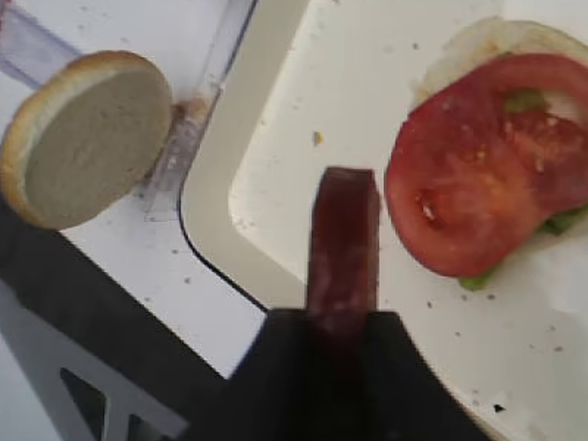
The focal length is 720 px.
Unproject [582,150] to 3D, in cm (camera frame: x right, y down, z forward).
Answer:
(9.6, -2.3, 23.3)

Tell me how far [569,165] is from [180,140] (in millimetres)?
172

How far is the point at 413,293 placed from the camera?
0.300 meters

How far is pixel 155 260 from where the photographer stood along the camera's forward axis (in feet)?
1.248

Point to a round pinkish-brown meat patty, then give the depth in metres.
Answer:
(343, 240), 0.112 metres

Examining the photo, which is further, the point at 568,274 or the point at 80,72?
the point at 80,72

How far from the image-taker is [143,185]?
37.7 cm

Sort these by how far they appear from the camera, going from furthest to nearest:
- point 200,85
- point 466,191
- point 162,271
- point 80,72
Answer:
point 162,271 > point 200,85 > point 80,72 > point 466,191

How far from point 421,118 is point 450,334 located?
0.091m

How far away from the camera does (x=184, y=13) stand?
1.158ft

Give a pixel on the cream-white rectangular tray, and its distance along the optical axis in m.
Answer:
(305,59), 0.317 m

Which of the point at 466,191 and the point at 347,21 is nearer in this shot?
the point at 466,191

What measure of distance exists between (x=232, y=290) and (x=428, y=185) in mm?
131

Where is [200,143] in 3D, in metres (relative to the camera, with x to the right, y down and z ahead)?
(-0.042, -0.035, 0.323)

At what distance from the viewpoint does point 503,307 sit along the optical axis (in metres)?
0.280

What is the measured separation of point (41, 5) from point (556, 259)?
309 millimetres

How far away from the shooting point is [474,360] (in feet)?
0.949

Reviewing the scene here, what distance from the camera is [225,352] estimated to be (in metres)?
0.362

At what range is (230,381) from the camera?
9.5 cm
